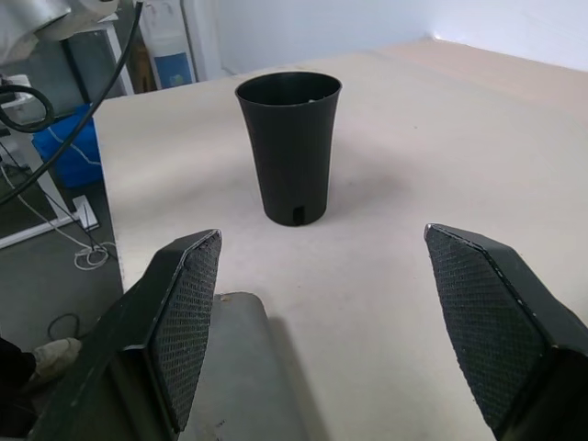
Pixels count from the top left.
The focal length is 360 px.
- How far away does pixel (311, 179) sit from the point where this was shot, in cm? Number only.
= 30
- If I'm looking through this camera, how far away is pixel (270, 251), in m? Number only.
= 0.30
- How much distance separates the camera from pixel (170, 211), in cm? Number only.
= 35
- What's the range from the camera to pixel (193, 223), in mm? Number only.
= 333
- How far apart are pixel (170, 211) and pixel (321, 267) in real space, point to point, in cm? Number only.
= 16
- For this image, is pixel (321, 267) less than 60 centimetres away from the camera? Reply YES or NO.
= YES.
